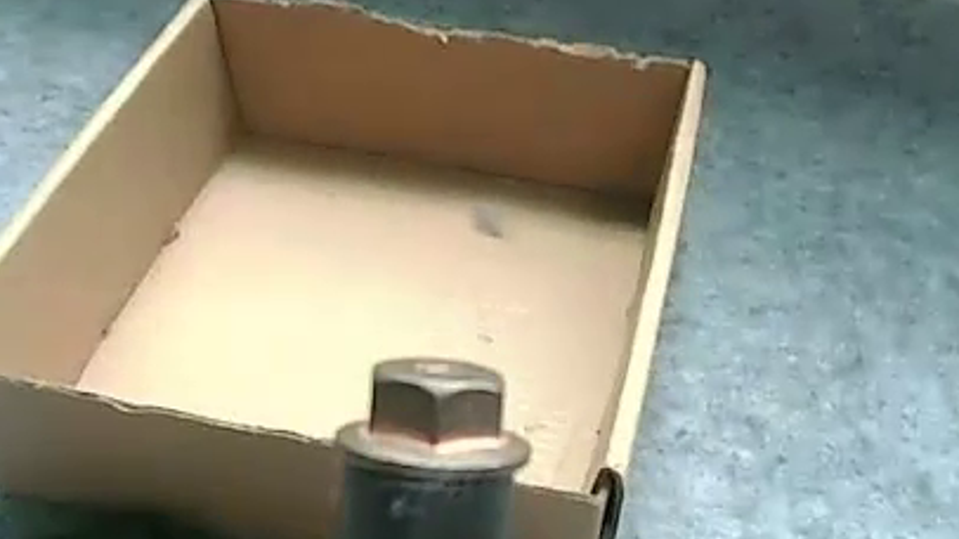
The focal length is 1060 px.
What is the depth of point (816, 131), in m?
0.362
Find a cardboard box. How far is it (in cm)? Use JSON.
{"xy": [320, 190], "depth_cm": 33.3}
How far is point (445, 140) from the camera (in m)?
0.334
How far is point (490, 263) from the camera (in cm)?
31.4
